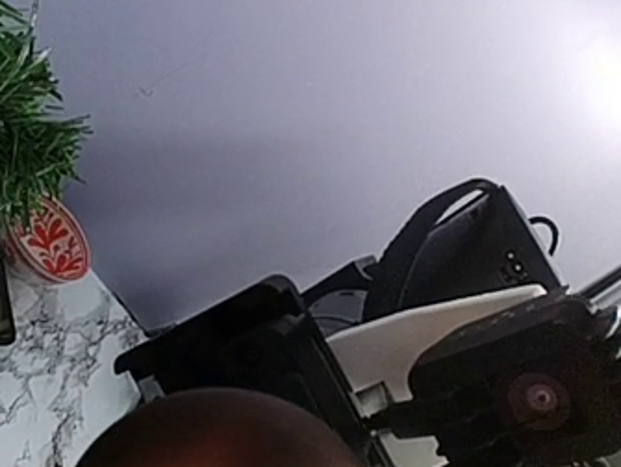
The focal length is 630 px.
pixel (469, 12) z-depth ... 704 millimetres.
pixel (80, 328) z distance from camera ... 665 millimetres.
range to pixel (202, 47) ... 735 millimetres.
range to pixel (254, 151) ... 772 millimetres.
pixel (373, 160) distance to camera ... 769 millimetres.
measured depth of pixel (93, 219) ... 811 millimetres.
